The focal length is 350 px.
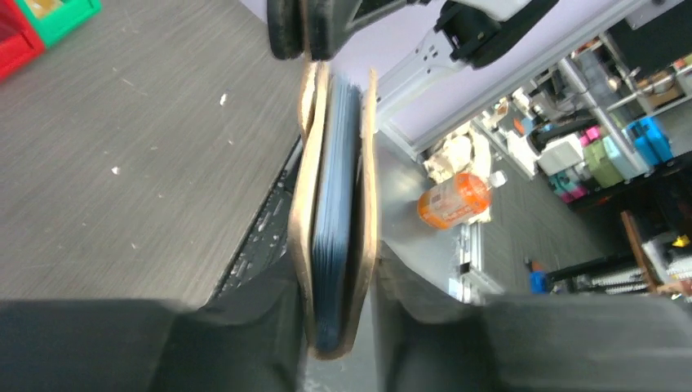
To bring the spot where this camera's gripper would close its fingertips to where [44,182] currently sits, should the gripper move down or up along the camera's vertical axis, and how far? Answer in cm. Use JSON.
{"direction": "up", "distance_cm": 3.6}

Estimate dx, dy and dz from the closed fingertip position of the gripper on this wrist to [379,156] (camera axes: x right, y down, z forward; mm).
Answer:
(83, -120, 711)

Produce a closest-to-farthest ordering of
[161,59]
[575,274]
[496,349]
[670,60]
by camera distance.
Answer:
[496,349] < [161,59] < [670,60] < [575,274]

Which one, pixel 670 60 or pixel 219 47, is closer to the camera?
pixel 219 47

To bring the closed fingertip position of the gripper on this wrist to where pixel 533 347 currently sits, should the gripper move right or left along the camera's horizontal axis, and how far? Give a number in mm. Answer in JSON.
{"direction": "right", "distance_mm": 19}

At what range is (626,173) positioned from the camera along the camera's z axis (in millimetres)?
4043

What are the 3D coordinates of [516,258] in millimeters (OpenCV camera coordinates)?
(1551, 545, 3182)

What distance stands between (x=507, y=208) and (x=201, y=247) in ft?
11.59

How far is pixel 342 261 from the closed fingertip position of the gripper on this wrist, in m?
0.04

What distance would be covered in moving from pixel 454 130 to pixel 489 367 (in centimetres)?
94.3

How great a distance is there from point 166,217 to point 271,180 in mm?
191

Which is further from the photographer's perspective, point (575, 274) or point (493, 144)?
point (575, 274)

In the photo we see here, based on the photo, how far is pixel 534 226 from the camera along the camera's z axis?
3804 millimetres

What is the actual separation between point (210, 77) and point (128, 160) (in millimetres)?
231

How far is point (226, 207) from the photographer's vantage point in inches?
21.33

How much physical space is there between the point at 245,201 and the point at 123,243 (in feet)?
0.60

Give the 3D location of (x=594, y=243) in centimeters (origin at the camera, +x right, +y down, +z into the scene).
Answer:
(352.5, 64.4, 495.1)

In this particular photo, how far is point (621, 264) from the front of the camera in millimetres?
2944

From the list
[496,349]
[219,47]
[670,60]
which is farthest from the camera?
[670,60]

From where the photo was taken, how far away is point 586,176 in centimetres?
428.1

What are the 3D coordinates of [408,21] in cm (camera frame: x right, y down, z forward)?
(13.5, -38.0, 75.5)

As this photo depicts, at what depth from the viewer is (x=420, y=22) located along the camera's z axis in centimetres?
75.0

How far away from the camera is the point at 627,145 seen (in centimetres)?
91.3

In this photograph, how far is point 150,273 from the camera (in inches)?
17.13

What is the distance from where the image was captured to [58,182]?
413 millimetres

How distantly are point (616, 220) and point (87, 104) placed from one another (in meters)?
6.52

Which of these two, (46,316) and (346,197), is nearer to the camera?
(46,316)
